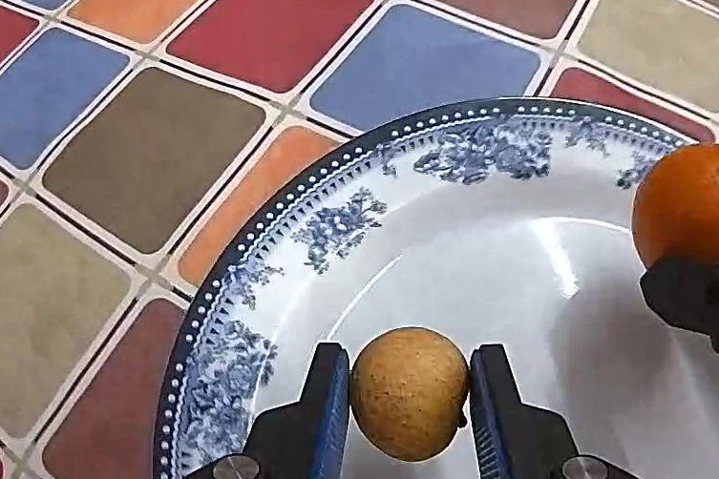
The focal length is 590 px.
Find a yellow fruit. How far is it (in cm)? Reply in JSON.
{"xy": [412, 372], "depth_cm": 10.7}
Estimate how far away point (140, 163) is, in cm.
19.9
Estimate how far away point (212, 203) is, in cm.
19.1
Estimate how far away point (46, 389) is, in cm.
15.5
